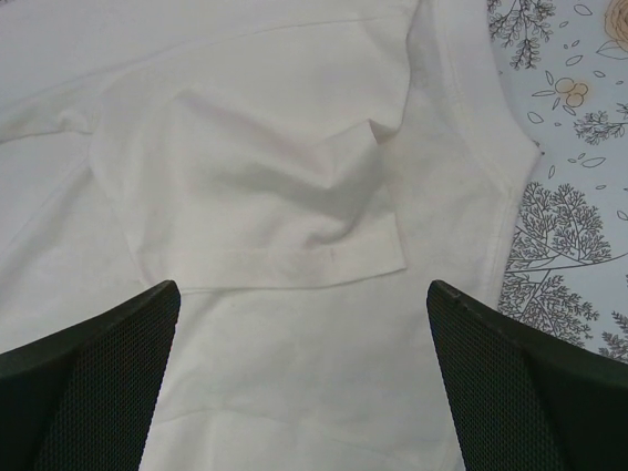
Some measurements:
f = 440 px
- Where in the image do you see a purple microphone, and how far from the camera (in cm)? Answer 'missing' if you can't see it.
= missing
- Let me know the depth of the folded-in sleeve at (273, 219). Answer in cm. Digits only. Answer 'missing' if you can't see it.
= 28.3
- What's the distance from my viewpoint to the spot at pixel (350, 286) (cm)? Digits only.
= 26.9
